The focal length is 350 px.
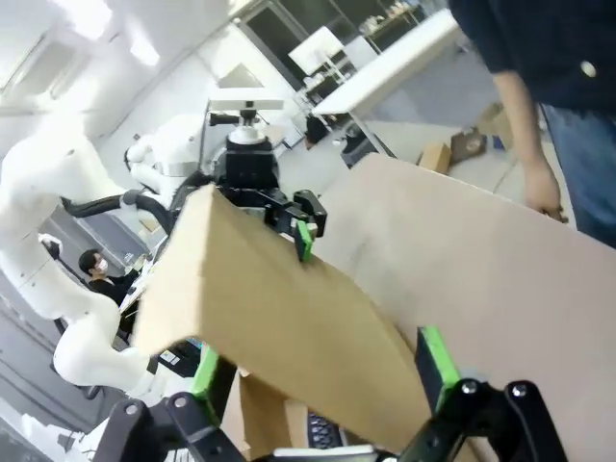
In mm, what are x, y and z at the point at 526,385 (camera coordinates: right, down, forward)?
(71, 48, 90)

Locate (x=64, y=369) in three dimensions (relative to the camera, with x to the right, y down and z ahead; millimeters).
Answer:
(-470, 252, 520)

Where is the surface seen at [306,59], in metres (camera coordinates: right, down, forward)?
(-0.014, -2.325, 4.098)

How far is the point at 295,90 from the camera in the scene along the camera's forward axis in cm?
552.1

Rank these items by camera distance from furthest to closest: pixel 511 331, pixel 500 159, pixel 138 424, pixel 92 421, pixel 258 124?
pixel 92 421 > pixel 500 159 > pixel 258 124 > pixel 511 331 > pixel 138 424

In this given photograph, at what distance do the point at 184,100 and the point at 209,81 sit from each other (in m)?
0.51

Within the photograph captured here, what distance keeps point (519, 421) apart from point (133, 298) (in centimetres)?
239.2

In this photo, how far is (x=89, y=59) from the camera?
235.7cm

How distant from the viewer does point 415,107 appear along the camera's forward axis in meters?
3.25

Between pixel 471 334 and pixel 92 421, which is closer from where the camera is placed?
pixel 471 334

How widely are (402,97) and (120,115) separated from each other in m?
4.12

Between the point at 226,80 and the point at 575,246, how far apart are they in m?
5.76

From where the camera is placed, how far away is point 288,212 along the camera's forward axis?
348mm

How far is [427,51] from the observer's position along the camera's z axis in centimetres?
135.8

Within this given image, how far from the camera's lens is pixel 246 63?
203.65 inches

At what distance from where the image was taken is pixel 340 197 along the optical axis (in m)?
0.79

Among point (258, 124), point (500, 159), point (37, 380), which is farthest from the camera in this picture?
point (37, 380)

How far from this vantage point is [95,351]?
57.9 cm

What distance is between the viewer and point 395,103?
3754mm

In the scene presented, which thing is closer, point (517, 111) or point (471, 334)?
point (471, 334)

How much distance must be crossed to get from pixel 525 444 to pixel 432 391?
0.04m

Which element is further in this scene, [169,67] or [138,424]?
[169,67]

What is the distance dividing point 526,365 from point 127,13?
347.4 cm
